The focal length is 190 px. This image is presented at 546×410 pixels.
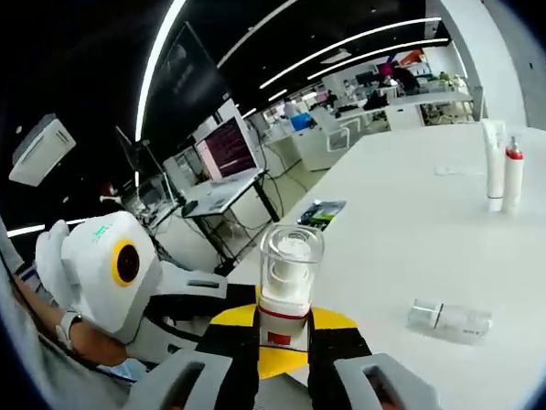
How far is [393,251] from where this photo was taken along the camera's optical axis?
11.35 inches

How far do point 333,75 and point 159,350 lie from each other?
6283 millimetres

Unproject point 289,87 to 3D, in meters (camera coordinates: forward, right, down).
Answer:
(5.061, 0.443, -3.575)

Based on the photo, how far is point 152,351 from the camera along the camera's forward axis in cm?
7.7

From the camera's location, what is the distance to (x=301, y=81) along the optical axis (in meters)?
4.940

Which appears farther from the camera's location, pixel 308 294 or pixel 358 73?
pixel 358 73

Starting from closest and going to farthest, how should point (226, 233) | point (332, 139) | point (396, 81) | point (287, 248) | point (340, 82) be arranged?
point (287, 248) → point (332, 139) → point (226, 233) → point (396, 81) → point (340, 82)

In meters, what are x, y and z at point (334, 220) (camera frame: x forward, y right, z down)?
(0.465, 0.153, 0.037)

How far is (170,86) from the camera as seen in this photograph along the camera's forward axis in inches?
23.85

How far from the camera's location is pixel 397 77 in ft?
9.412

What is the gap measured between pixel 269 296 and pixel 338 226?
0.381 metres

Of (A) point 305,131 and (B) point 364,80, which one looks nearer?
(A) point 305,131

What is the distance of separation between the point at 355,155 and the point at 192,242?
1460 mm

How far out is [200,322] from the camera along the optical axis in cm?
12.3

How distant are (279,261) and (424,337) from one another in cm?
23.7

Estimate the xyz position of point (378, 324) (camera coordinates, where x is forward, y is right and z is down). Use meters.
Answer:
(0.196, 0.142, 0.160)

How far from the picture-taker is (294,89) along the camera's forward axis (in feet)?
16.766

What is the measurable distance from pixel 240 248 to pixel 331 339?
6.491ft

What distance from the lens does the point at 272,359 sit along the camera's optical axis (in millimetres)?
95

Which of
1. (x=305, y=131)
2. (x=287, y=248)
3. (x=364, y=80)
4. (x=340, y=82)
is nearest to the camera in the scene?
(x=287, y=248)

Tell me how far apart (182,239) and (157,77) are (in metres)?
1.312

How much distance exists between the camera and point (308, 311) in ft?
0.301

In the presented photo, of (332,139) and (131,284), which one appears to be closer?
(131,284)
